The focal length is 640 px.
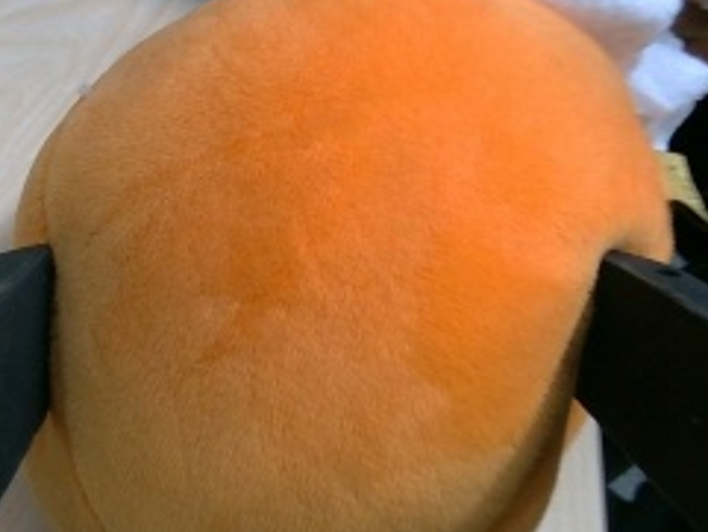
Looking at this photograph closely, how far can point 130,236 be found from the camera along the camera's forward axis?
0.263 feet

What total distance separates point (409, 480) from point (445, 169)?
1.49 inches

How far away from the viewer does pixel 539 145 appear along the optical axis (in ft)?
0.287

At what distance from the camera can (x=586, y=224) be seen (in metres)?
0.091

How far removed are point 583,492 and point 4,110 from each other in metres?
0.222

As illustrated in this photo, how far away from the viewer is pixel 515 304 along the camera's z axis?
0.273 ft

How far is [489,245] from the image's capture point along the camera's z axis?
82 millimetres

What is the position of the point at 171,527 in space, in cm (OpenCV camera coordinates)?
(-2.3, 3.3, 7.8)

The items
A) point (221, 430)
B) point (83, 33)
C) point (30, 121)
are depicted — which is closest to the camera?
point (221, 430)

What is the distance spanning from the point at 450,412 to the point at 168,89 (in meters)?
0.056

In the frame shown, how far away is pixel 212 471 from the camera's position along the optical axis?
0.076 meters

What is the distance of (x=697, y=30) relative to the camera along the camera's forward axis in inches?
8.99

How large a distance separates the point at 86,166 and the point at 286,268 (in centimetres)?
3.4

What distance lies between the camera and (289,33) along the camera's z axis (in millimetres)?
85

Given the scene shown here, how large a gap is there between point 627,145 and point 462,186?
0.104ft

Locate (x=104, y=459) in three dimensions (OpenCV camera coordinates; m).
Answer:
(-0.033, 0.026, 0.082)

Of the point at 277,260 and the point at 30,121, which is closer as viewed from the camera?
the point at 277,260

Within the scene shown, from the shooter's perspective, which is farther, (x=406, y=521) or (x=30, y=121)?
(x=30, y=121)

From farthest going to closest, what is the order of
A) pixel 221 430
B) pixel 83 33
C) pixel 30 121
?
pixel 83 33, pixel 30 121, pixel 221 430

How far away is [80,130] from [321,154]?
0.038 meters

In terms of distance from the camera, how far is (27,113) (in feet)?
0.625

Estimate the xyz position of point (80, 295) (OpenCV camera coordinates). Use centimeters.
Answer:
(-3.7, 0.4, 8.3)

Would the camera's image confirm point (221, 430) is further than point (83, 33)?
No
